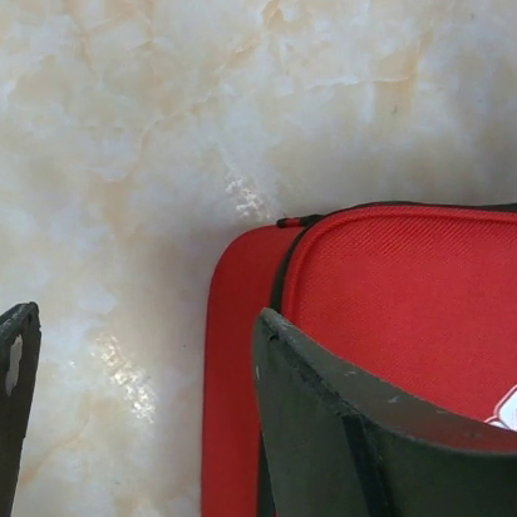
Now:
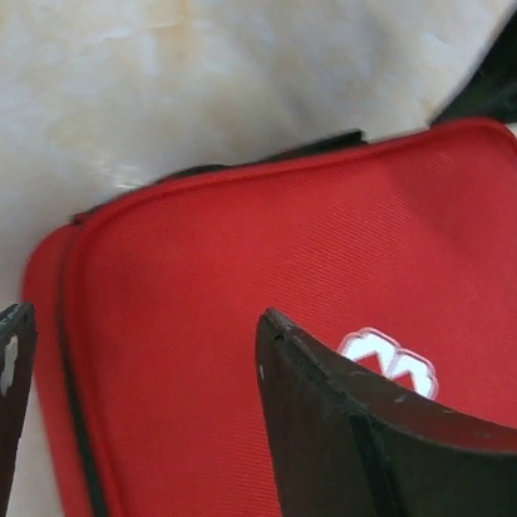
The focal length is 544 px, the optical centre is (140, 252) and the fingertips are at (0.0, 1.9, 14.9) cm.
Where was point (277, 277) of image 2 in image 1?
[462, 320]
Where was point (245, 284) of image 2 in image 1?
[431, 319]
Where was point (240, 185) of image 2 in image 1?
[448, 223]
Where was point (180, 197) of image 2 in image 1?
[392, 222]
